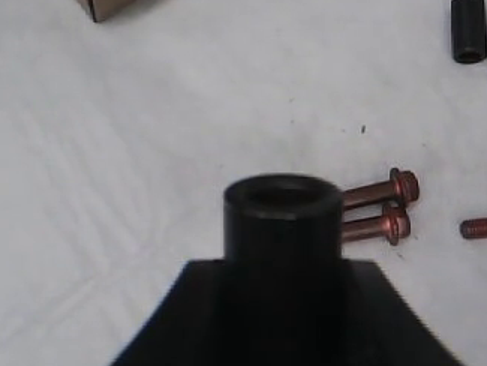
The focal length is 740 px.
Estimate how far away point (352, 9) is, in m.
0.383
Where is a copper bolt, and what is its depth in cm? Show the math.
Pixel: (400, 191)
Opposite edges: (351, 190), (419, 186)
Apparent size = sqrt((419 - 351)^2 + (190 - 186)^2) = 68 px
Real size ≈ 3.1 cm
Depth = focal length * real size / apparent size = 740 * 3.1 / 68 = 33.7 cm
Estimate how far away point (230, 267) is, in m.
0.107
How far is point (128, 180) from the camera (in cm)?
33.9
